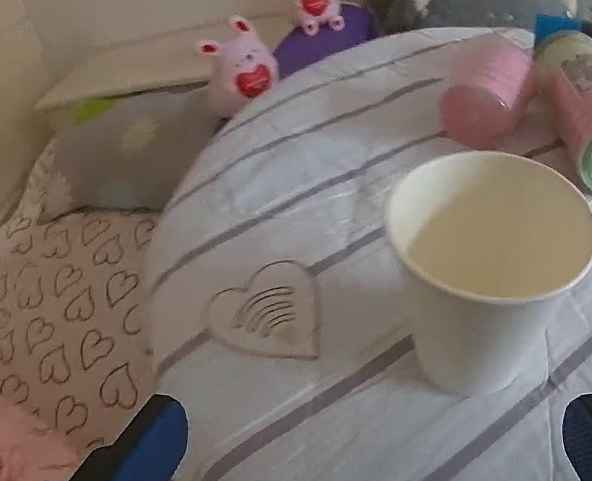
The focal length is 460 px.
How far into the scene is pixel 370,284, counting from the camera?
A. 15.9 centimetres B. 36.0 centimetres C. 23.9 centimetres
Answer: C
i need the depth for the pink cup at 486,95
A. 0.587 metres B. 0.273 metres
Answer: B
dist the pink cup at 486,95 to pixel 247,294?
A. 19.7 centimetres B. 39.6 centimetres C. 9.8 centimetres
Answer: A
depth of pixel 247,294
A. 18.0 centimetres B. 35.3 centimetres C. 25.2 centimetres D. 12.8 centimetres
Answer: C
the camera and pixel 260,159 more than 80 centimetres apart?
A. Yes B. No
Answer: B
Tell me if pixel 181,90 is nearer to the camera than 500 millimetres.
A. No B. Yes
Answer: A
